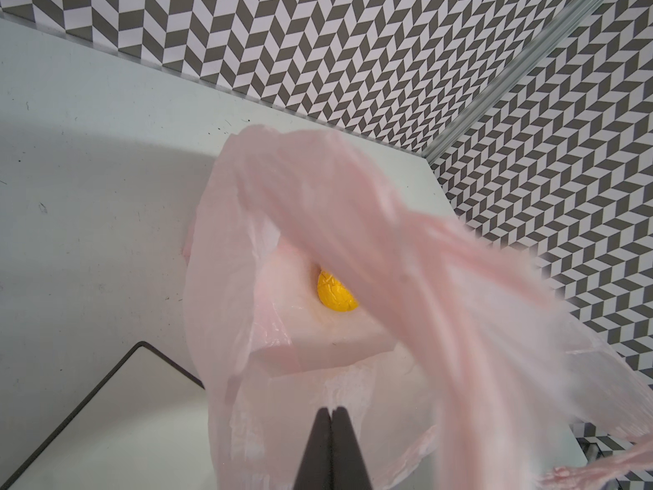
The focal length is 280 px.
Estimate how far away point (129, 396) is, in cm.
20.4
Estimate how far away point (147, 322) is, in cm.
23.4
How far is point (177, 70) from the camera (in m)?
0.396
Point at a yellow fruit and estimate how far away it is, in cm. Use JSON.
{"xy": [337, 298], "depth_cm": 31.2}
